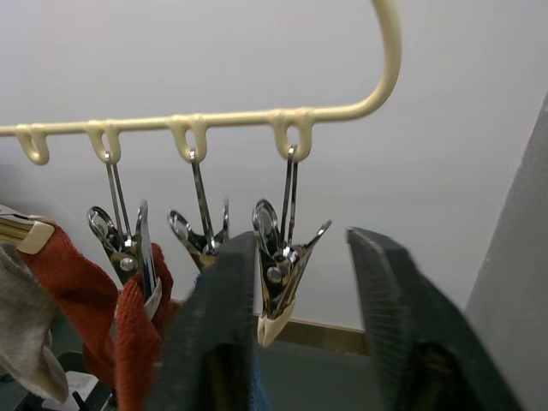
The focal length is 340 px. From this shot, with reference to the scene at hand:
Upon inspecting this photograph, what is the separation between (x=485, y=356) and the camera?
0.064 metres

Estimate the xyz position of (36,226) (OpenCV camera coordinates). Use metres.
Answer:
(-0.148, 0.014, 0.205)

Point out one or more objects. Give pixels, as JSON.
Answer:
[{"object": "end clip", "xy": [282, 272]}]

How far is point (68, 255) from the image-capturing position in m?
0.213

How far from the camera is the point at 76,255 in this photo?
0.710 feet

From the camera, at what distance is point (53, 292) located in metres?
0.214

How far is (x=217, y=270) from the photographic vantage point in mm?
80

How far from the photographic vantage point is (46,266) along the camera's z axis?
209mm

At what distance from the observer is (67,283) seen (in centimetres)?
21.5

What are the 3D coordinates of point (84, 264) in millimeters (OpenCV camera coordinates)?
(-126, 40, 219)

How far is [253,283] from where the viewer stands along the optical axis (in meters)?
0.078
